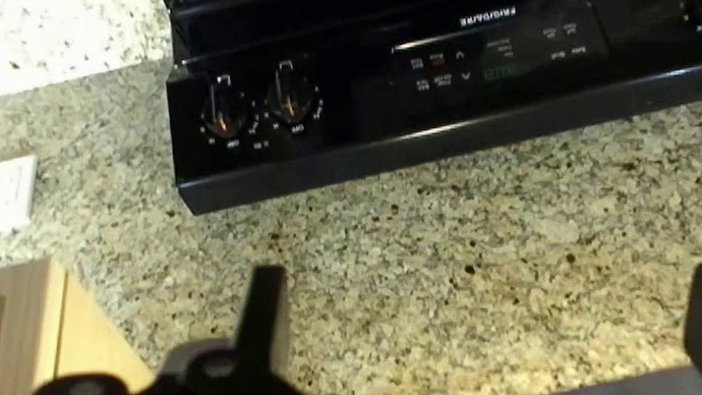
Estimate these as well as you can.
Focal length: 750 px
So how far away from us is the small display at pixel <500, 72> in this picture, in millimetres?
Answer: 843mm
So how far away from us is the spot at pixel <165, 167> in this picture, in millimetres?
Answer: 952mm
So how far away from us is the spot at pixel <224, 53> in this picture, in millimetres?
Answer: 912mm
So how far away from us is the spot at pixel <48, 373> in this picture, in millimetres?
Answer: 447mm
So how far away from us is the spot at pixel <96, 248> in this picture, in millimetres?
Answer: 883mm
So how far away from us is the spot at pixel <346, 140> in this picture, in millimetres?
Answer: 822mm
